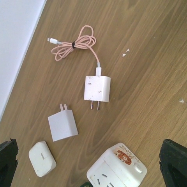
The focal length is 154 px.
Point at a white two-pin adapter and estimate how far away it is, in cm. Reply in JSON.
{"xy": [62, 125], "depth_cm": 28.6}
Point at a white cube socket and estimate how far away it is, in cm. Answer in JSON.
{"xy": [118, 169], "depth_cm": 19.4}
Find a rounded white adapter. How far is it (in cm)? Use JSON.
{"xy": [42, 158], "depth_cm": 32.5}
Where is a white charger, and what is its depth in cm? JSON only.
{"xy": [97, 88], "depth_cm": 25.2}
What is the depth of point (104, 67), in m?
0.278
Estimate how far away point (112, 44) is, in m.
0.273
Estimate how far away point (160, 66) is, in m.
0.227
